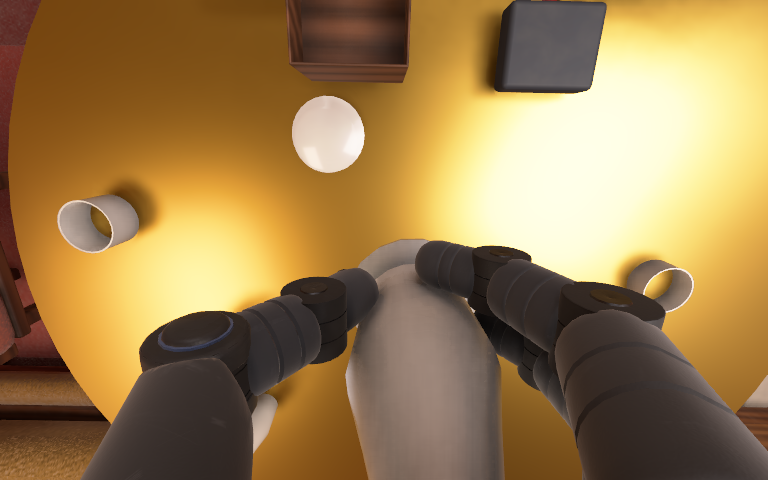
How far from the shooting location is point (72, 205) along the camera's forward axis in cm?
53.1

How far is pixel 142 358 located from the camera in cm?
8.2

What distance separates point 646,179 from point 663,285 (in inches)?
8.36

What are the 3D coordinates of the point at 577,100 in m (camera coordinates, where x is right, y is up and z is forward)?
(0.305, 0.220, 0.524)

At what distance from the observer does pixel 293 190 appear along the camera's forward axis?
567 mm

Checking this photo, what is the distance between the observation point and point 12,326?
1.033 m

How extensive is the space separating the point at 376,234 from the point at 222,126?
0.307 m

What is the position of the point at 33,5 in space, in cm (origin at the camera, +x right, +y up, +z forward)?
(-118.9, 79.5, 112.6)

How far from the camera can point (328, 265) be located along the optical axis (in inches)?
23.99

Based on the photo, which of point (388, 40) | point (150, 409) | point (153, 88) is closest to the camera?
point (150, 409)

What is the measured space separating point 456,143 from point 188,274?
534mm

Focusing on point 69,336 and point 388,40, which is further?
point 69,336

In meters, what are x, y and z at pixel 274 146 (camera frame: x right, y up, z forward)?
(-0.180, 0.154, 0.545)

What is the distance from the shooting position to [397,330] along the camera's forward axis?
11.5 centimetres

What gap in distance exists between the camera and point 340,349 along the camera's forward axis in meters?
0.124

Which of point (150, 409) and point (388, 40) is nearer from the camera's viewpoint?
point (150, 409)

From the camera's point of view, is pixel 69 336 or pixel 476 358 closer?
pixel 476 358

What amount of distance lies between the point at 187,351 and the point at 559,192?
1.995 feet

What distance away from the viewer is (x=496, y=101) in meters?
0.525

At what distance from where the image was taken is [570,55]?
45.7cm

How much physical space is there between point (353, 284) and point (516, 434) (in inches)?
30.93

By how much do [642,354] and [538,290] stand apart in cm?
3.7

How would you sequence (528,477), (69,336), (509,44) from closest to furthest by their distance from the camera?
(509,44) < (69,336) < (528,477)
